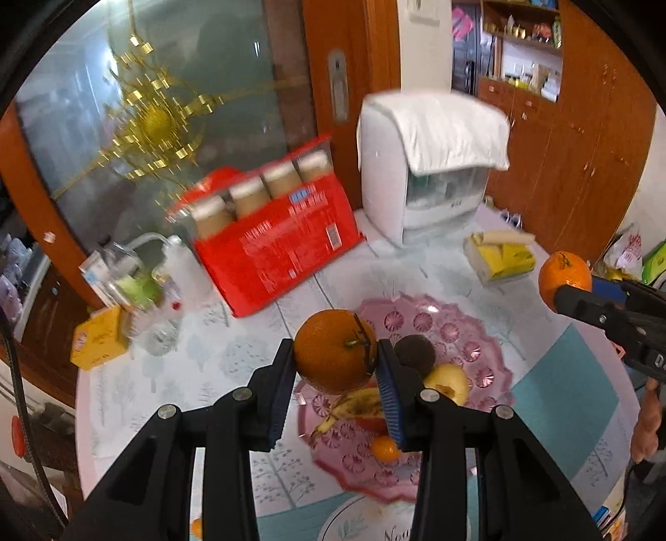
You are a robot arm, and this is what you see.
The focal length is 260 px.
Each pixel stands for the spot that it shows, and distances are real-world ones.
the spot at pixel (194, 133) distance from the spot at pixel (460, 253) - 23 inches.
far object the spot at pixel (493, 107) vs the spot at pixel (280, 164) - The spot at pixel (493, 107).
lens-to-spot at pixel (496, 203) distance - 70 inches.
the spot at pixel (460, 253) distance from viewpoint - 19 inches.
the spot at pixel (194, 133) z distance from camera - 14 inches.
the spot at pixel (152, 101) distance from viewpoint - 11 inches.
depth of the spot at pixel (373, 118) - 14 inches.
the spot at pixel (152, 101) distance from the spot at pixel (496, 203) - 91 inches.
